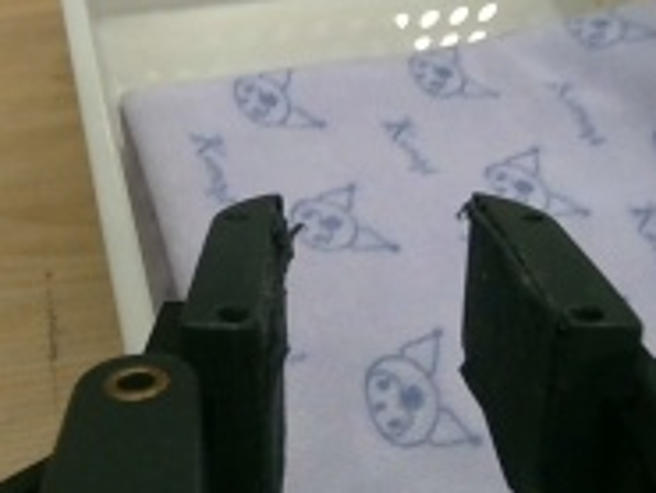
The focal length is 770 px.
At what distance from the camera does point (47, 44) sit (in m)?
0.276

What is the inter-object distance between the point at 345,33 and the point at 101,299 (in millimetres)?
142

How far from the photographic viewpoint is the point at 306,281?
0.191 meters

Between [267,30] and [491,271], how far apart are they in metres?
0.218

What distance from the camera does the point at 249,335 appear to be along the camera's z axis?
7.5cm

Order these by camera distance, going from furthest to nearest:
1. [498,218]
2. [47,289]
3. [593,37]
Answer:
[593,37] > [47,289] > [498,218]

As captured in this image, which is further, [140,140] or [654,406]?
[140,140]

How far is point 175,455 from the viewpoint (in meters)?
0.063

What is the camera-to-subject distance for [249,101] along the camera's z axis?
0.232m

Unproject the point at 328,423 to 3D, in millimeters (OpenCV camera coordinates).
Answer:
(0, 39, 172)

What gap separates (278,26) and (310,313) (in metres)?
0.148

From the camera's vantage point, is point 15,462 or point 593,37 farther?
point 593,37

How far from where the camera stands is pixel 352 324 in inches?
7.33

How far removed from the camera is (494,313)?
0.094 metres

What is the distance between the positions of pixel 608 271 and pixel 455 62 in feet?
0.285

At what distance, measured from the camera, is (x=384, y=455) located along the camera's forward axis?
0.174 meters

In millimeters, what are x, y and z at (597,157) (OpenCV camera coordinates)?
(82, -27, 236)

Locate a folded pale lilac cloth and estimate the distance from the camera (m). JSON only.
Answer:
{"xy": [590, 172], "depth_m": 0.232}
